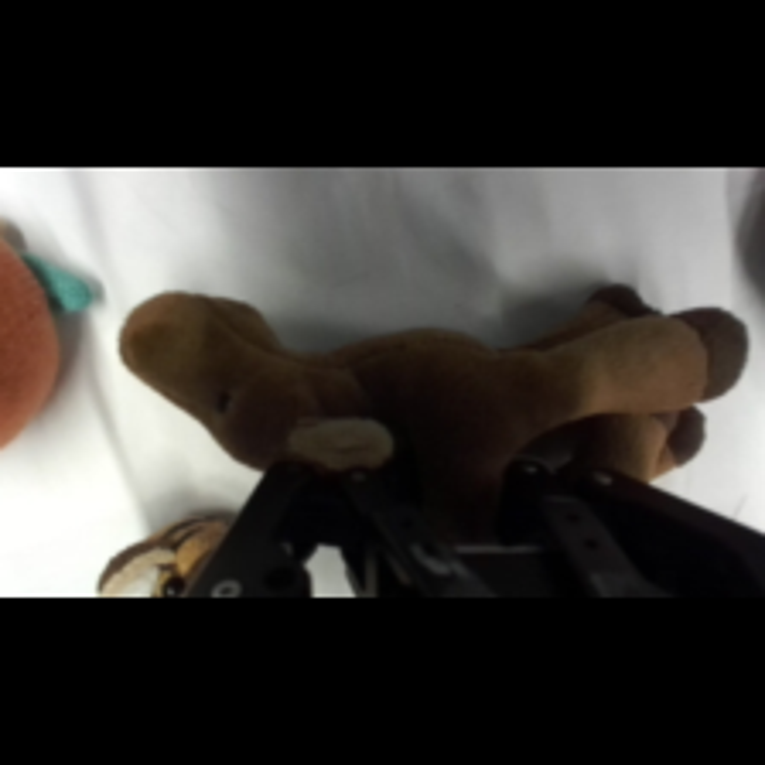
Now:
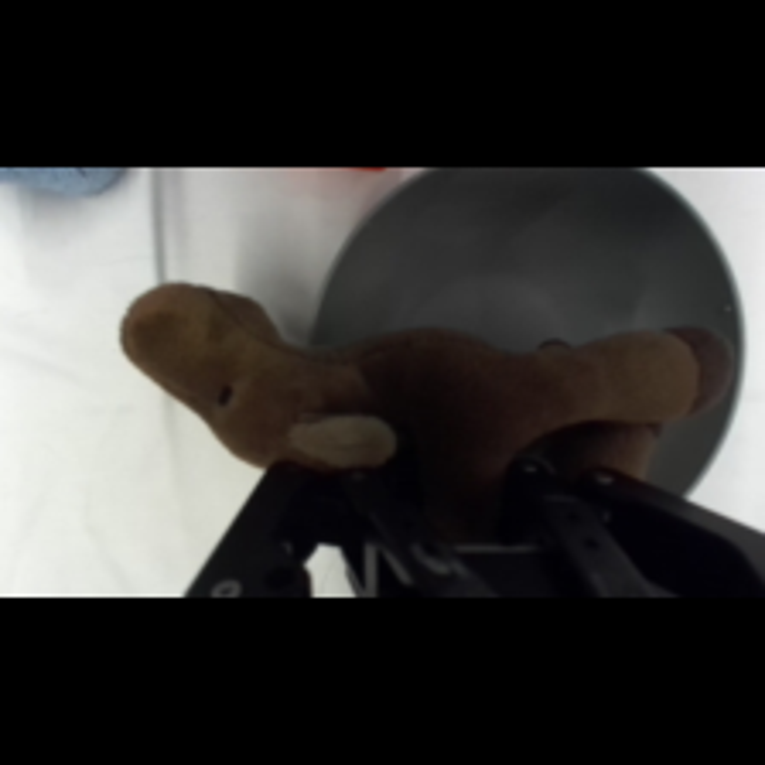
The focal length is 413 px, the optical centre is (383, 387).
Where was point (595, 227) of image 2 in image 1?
out of view
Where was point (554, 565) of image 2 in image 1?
on the gripper
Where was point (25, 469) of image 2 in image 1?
hidden
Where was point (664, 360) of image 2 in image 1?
moved
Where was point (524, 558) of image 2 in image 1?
on the gripper
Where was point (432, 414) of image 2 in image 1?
moved
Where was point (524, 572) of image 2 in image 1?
on the gripper
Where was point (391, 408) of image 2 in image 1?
moved
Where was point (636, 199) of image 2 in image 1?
out of view
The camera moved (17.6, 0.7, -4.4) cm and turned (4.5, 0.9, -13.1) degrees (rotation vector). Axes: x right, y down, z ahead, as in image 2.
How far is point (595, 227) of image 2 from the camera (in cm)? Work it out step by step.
In image 1: out of view, so can't triangulate
Depth ≈ 19.2 cm
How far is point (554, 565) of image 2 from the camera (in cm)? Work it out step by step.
In image 1: it moves with the camera, so can't triangulate
Depth ≈ 8.7 cm
